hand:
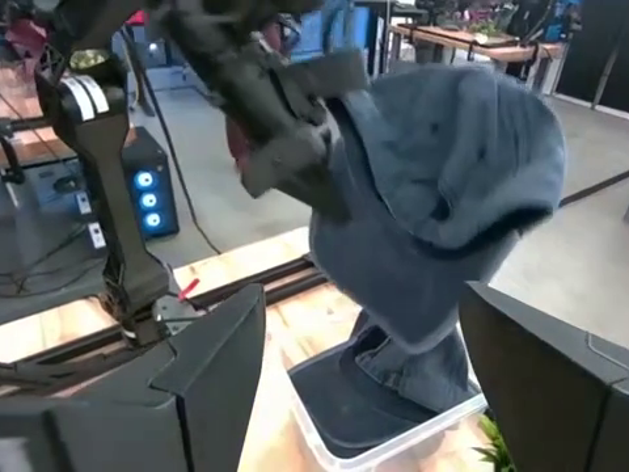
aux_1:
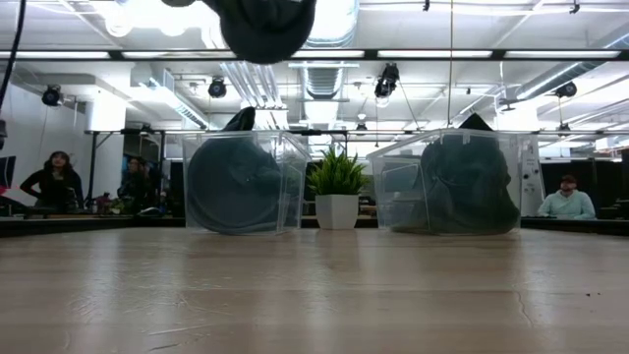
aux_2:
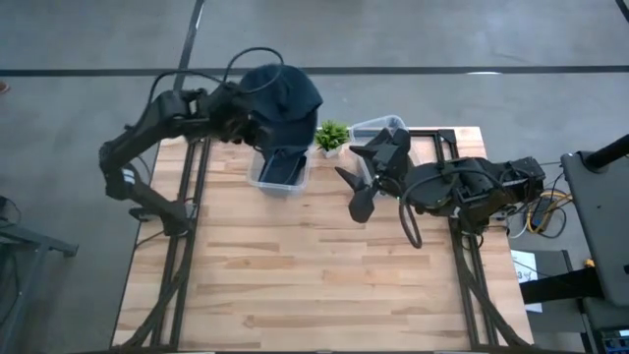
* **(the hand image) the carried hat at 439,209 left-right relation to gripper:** right
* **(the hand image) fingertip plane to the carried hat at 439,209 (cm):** 20.7
